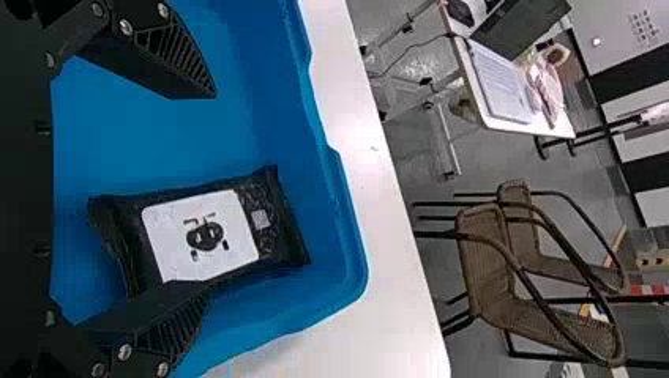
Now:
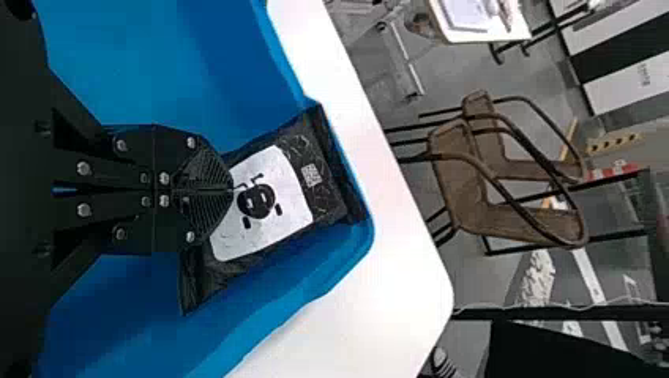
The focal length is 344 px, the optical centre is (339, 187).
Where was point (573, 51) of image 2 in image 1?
[624, 158]
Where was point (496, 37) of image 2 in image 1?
[538, 130]
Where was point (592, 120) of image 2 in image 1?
[643, 232]
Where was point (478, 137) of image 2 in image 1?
[511, 225]
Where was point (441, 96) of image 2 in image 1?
[477, 179]
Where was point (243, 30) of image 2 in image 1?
[285, 82]
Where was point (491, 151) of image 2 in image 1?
[523, 242]
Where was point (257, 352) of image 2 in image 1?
out of view
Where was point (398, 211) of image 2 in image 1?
[404, 275]
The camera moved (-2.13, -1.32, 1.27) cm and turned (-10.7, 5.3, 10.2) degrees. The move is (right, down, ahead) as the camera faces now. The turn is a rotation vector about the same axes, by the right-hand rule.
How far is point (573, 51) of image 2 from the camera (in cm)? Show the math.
Match in image 1: (624, 158)
Lens distortion: small
With the camera's turn undone = (624, 158) rotated by (10.7, -5.3, -10.2) degrees = (571, 49)
Parallax in x = 571 - 573 = -2 px, too small to triangulate
Depth ≈ 796.9 cm
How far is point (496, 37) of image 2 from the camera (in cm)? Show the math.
Match in image 1: (538, 130)
Lens distortion: small
With the camera's turn undone = (538, 130) rotated by (10.7, -5.3, -10.2) degrees = (489, 33)
Parallax in x = 489 - 496 = -7 px, too small to triangulate
Depth ≈ 122.9 cm
